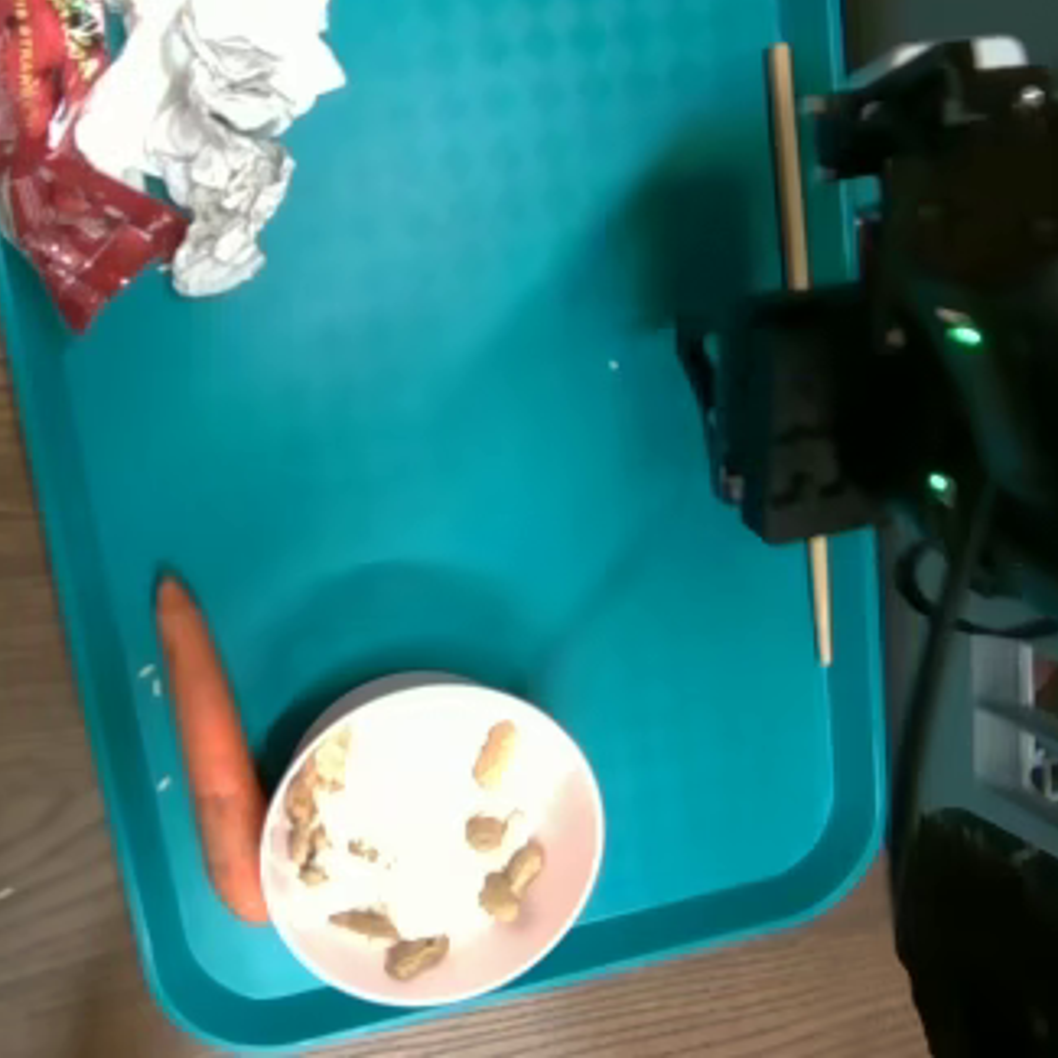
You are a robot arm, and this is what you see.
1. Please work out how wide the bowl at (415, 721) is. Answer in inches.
4.6 inches.
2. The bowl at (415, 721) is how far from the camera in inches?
15.4 inches.
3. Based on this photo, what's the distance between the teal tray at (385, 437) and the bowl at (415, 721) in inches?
4.1 inches.
